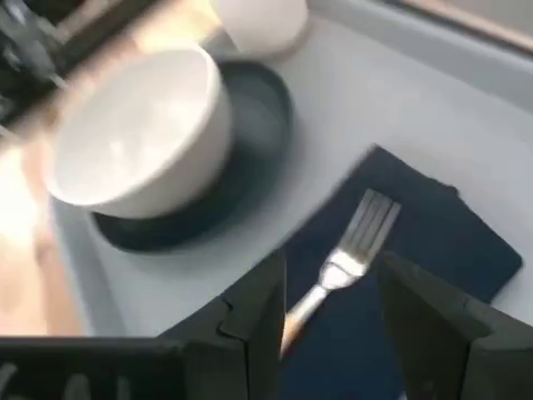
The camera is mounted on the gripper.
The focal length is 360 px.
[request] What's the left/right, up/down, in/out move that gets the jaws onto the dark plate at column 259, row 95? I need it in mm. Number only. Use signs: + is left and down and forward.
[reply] +44, -33, +235
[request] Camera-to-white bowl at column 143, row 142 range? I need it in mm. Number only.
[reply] 329
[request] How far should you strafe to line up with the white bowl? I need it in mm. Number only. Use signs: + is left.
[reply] +150
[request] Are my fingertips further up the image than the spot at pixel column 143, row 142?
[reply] no
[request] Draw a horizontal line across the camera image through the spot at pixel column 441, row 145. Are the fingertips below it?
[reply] yes
